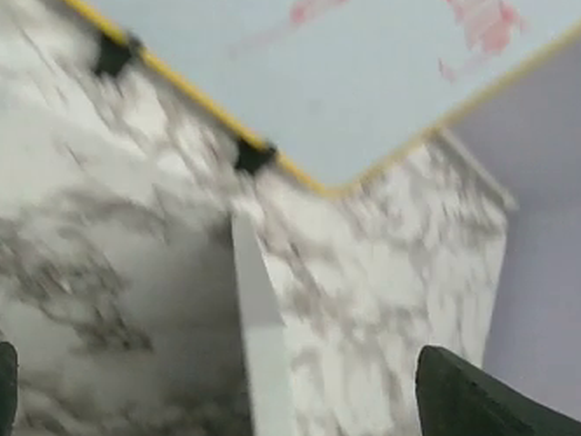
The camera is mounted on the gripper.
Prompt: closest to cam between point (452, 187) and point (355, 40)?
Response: Point (355, 40), it seems.

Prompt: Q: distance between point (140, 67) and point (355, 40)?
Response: My estimate is 0.157 meters.

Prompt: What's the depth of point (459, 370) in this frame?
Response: 0.125 meters.

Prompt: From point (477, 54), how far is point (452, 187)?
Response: 0.335 meters or so.

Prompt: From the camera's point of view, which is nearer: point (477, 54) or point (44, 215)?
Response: Point (44, 215), I think.

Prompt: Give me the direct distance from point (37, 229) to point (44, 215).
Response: 0.010 meters or so.

